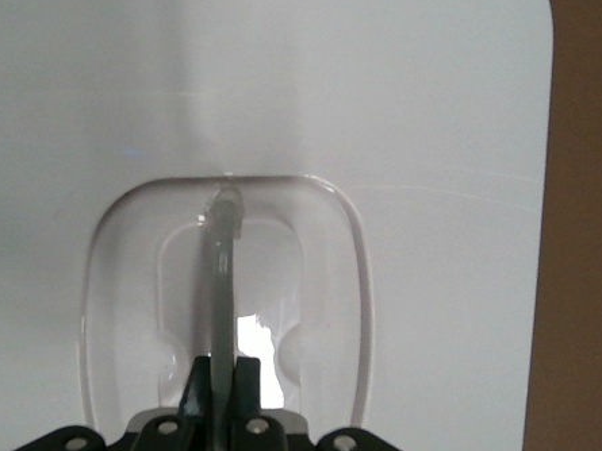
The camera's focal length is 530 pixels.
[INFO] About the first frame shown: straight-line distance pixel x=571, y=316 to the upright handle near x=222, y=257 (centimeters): 32.3
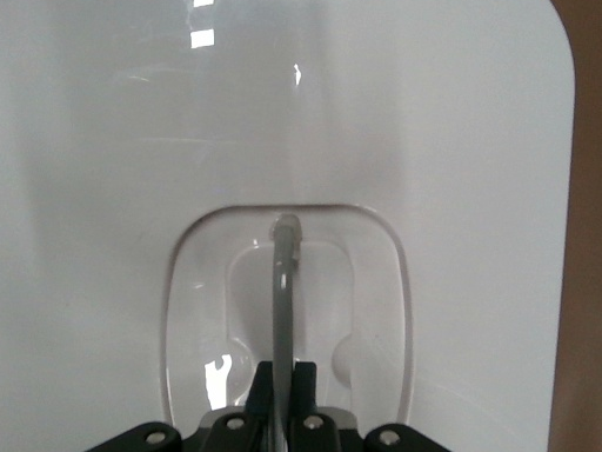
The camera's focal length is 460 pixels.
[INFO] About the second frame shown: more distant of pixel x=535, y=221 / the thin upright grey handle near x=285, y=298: pixel x=535, y=221
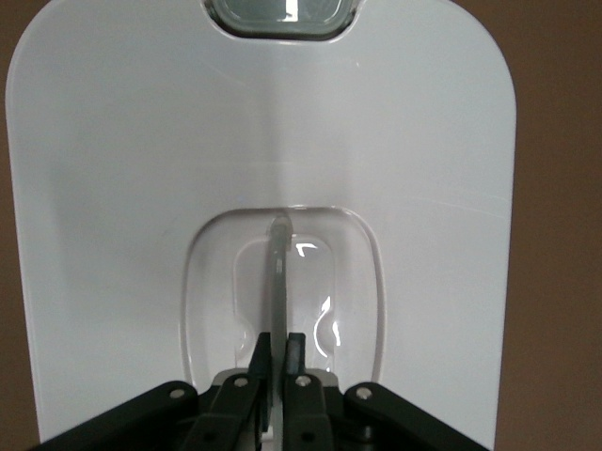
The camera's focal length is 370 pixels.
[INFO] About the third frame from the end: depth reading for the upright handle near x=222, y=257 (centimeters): 16.9
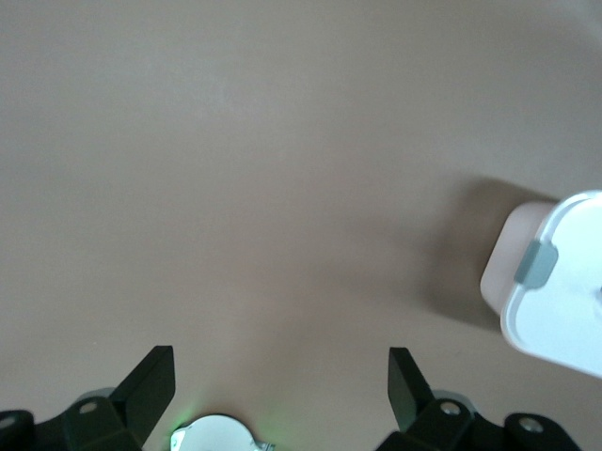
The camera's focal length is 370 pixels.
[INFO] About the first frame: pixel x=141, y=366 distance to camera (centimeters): 17.7
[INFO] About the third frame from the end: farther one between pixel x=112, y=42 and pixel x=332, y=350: pixel x=332, y=350
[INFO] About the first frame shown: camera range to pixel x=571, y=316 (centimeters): 39.8
